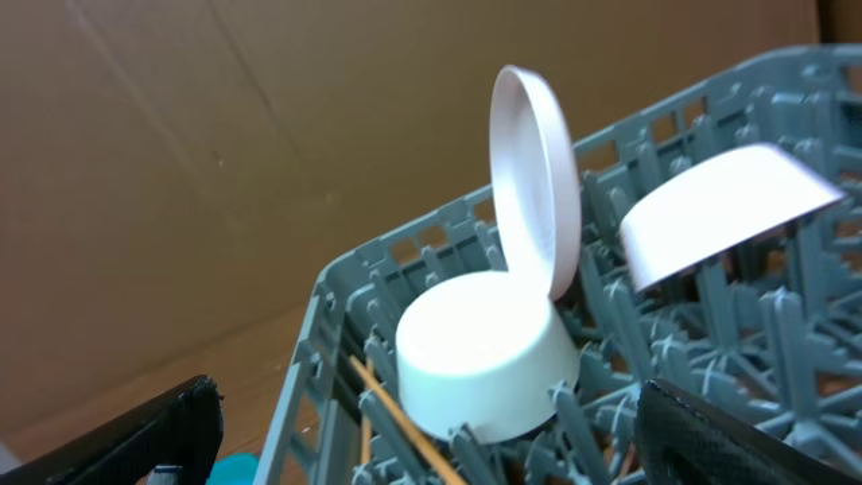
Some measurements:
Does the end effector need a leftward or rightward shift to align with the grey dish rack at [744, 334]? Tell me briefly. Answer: Should be right.
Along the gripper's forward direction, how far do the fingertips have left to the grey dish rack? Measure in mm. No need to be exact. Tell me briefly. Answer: 150 millimetres ahead.
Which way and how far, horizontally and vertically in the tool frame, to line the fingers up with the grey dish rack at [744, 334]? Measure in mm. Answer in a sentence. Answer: It's 195 millimetres to the right and 93 millimetres down in the gripper's frame.
